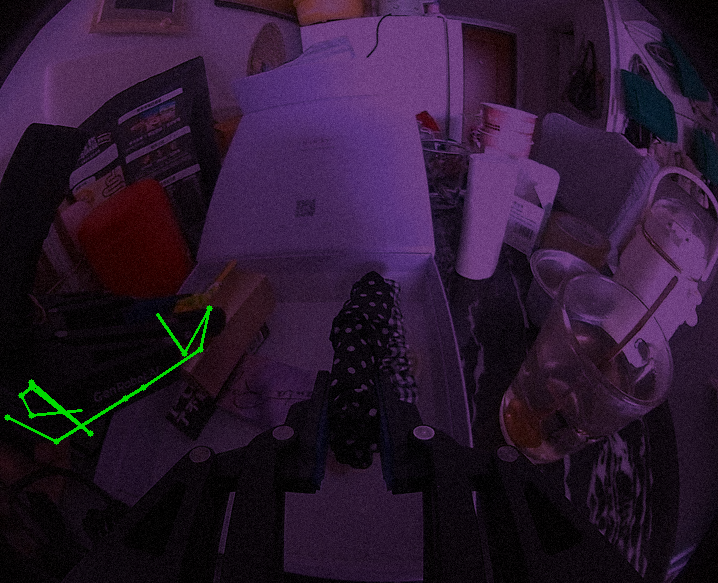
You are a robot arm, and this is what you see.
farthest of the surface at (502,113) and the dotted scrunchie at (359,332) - the surface at (502,113)
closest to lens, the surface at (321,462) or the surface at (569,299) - the surface at (321,462)
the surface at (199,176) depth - 0.255 m
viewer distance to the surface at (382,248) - 0.221 m
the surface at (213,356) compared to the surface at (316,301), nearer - the surface at (213,356)
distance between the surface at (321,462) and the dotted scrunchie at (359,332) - 0.067 m
